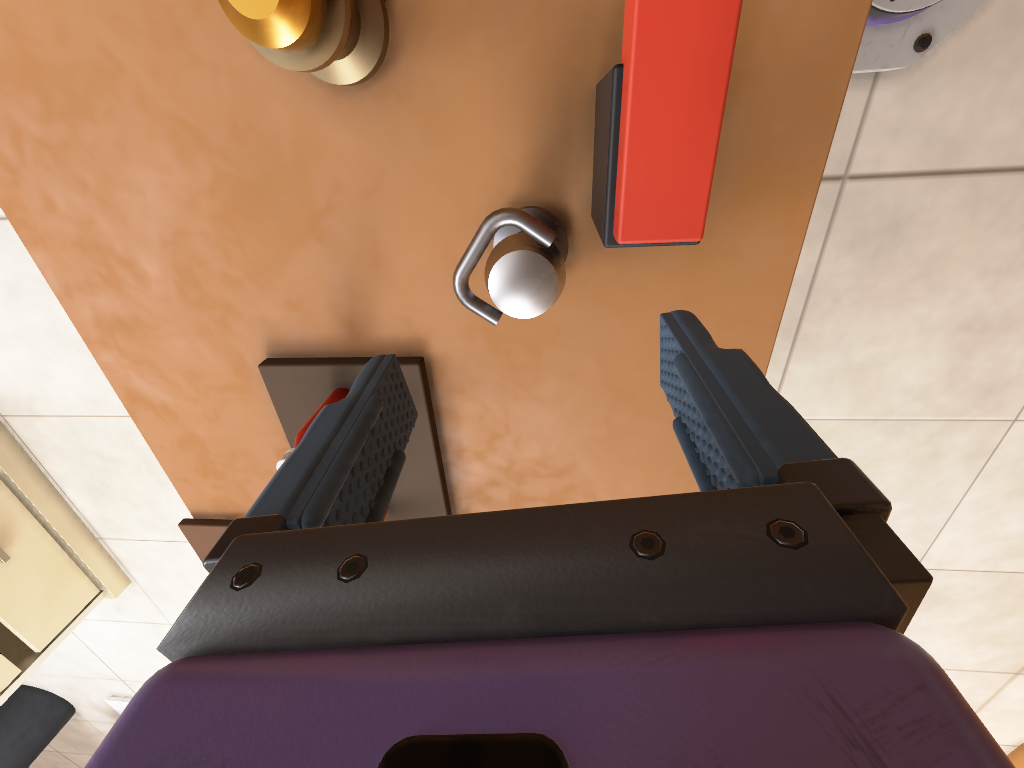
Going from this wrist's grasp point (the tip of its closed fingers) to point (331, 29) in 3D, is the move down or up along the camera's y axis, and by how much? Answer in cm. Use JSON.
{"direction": "up", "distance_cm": 15.1}

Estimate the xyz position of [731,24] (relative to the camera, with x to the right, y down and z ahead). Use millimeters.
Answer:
(74, -122, 144)

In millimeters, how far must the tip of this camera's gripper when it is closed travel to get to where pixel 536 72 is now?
182

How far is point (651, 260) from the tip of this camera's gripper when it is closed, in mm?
168

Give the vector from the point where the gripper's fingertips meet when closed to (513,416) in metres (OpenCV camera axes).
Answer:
(-0.005, 0.033, 0.198)

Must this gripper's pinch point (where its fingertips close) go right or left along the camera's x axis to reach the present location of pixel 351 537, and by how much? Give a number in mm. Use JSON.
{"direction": "left", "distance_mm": 32}

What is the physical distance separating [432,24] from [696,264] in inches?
8.02

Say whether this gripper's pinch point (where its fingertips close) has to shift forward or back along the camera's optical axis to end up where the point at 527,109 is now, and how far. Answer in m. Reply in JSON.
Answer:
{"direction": "forward", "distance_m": 0.088}

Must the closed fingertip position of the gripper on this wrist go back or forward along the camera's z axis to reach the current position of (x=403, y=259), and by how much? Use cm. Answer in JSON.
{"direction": "forward", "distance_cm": 13.8}

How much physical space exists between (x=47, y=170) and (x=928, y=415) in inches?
64.80

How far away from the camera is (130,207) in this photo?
28.9 cm

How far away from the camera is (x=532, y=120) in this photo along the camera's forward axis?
0.800 ft

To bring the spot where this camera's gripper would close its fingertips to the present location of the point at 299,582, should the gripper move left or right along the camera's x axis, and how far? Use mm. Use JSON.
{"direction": "left", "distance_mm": 38}

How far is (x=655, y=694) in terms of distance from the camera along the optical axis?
0.141ft

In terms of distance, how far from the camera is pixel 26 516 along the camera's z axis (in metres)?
1.502

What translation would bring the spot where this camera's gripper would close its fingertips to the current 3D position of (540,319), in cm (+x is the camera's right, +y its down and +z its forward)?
(1.4, -4.0, 15.2)

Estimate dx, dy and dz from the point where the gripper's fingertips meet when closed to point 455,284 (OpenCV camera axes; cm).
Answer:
(-3.4, -4.4, 5.9)

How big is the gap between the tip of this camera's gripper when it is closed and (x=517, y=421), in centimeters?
20.3

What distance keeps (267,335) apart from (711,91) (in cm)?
32.4

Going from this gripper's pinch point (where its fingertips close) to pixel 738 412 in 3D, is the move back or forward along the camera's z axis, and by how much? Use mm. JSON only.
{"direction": "back", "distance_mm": 61}
